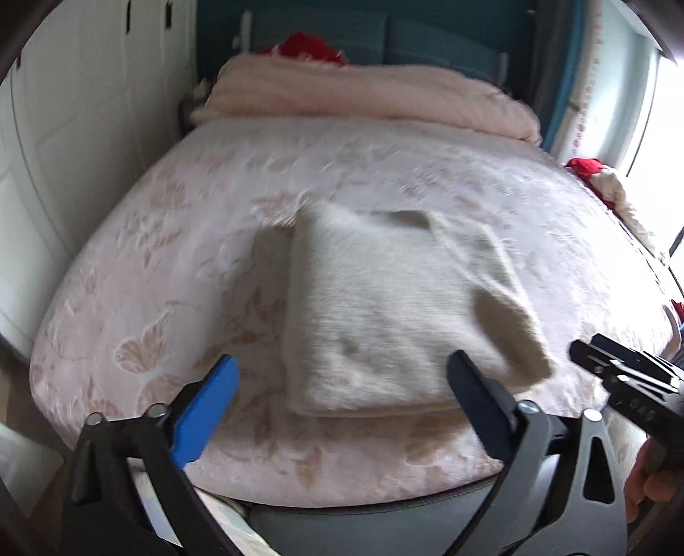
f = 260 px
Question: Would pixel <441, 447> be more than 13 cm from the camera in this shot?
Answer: Yes.

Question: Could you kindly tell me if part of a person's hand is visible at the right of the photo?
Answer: Yes, part of a person's hand is visible at the right.

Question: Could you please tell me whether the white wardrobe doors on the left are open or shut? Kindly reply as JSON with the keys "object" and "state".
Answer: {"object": "white wardrobe doors", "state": "shut"}

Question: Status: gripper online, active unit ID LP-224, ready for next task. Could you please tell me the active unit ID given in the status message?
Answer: The active unit ID is LP-224.

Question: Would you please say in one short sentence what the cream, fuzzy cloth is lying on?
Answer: The cream, fuzzy cloth is lying on the bed.

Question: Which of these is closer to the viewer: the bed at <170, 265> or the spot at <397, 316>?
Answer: The spot at <397, 316>.

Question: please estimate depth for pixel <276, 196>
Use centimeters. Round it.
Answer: 43 cm.

